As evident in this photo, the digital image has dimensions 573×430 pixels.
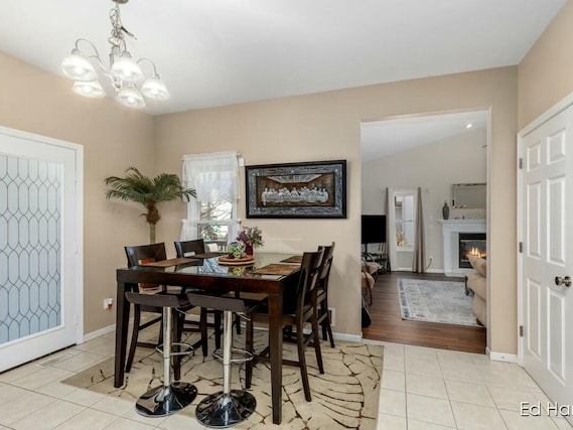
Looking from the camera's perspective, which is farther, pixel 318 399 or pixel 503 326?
pixel 503 326

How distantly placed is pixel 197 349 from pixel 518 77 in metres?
4.01

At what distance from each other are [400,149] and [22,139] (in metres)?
6.73

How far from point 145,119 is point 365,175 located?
5.31m

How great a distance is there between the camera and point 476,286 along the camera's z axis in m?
3.42

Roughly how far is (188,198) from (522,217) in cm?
361

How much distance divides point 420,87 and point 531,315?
230 centimetres

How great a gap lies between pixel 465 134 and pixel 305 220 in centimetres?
554

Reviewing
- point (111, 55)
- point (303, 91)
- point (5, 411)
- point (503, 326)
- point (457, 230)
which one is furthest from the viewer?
point (457, 230)

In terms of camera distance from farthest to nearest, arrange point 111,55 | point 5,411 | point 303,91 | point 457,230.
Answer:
point 457,230 > point 303,91 > point 5,411 > point 111,55

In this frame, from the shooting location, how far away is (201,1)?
1912mm

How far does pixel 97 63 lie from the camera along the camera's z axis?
9.11 feet

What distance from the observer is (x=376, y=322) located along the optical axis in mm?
3701

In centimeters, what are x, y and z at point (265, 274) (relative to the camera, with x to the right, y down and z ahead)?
(-15, 43, 214)

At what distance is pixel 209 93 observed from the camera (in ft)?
11.1

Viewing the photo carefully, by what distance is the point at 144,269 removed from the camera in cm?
231

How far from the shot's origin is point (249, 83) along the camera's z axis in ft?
10.2

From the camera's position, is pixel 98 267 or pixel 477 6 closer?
pixel 477 6

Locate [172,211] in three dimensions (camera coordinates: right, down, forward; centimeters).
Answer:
(-154, -4, 408)

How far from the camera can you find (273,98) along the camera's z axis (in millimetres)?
3512

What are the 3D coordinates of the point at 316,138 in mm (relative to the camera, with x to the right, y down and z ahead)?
(347, -867, 3328)

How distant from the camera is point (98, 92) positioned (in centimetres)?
208

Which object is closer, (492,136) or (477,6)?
(477,6)
